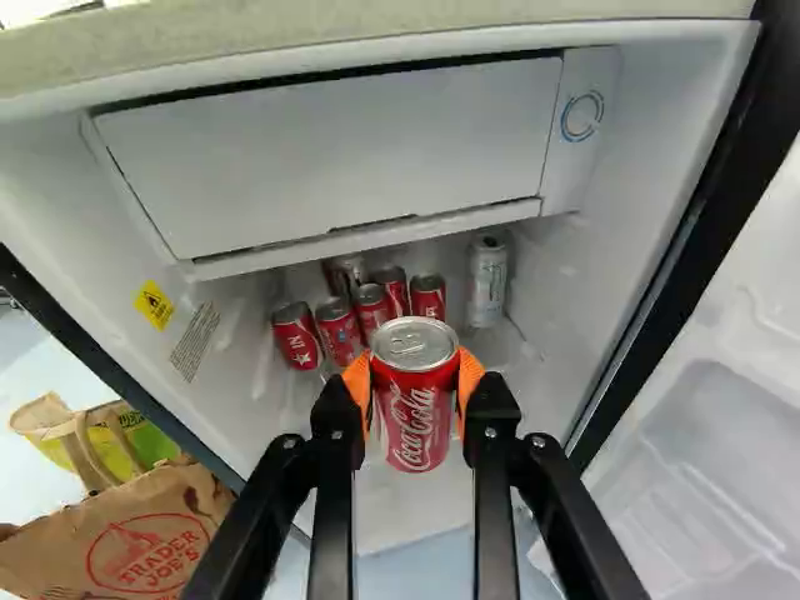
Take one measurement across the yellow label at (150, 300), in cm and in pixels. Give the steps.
Actual size ≈ 3.0 cm
Opposite edges: (140, 290), (169, 319)
Size in pixels = √((169 − 140)² + (319 − 290)²) = 41 px
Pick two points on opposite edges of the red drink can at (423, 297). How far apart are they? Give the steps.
Actual size ≈ 5.4 cm
Opposite edges: (410, 297), (445, 297)
Size in pixels = 445 − 410 = 35 px
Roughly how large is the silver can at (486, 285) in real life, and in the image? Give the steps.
Actual size ≈ 15.5 cm
Opposite edges: (485, 327), (489, 234)
Size in pixels = √((489 − 485)² + (327 − 234)²) = 93 px
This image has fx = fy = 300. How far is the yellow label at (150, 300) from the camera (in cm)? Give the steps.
Distance = focal length × actual size ÷ size in pixels = 300 × 3.0 ÷ 41 = 22.0 cm
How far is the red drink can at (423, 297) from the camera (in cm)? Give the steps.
Distance = focal length × actual size ÷ size in pixels = 300 × 5.4 ÷ 35 = 46.3 cm
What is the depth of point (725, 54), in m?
0.167
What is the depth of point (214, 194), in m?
0.222
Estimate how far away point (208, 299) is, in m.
0.299
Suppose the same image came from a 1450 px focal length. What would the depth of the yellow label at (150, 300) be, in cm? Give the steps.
Distance = focal length × actual size ÷ size in pixels = 1450 × 3.0 ÷ 41 = 106.1 cm
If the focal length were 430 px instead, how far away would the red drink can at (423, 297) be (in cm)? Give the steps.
Distance = focal length × actual size ÷ size in pixels = 430 × 5.4 ÷ 35 = 66.3 cm
